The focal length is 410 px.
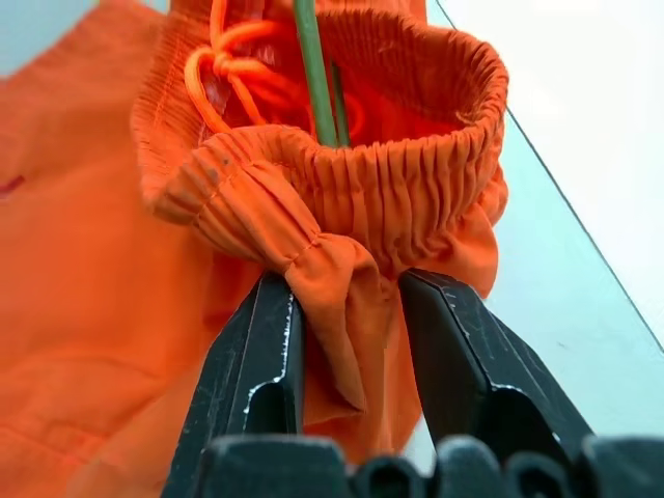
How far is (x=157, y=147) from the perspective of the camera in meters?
0.104

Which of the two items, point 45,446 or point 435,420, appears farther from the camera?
point 45,446

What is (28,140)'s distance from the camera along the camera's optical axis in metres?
0.204

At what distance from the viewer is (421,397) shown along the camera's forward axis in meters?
0.080

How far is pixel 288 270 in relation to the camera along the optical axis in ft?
0.243

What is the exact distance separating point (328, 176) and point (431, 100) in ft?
0.145

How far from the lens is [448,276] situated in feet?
0.270

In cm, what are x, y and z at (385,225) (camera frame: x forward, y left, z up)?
(8.2, -1.2, 0.5)

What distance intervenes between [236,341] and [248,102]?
83 millimetres

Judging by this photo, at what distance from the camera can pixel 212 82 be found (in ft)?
0.399

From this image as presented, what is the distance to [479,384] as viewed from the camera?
0.198ft

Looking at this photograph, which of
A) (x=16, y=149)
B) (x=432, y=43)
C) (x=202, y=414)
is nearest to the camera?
(x=202, y=414)

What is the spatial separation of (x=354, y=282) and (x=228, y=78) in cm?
7.8

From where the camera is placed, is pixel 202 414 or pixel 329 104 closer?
pixel 202 414

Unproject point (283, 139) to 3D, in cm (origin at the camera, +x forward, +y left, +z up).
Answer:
(8.2, 0.9, 2.2)

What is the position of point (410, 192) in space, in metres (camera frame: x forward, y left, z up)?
(0.082, -0.017, 0.011)

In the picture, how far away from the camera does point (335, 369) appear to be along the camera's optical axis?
7.9 cm

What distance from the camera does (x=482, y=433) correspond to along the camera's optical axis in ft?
0.203

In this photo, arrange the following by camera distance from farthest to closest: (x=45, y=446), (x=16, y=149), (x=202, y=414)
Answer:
(x=16, y=149) > (x=45, y=446) > (x=202, y=414)

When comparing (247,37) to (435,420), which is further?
(247,37)

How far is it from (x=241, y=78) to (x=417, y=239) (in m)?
0.075

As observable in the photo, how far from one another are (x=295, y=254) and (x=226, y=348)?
0.82 inches
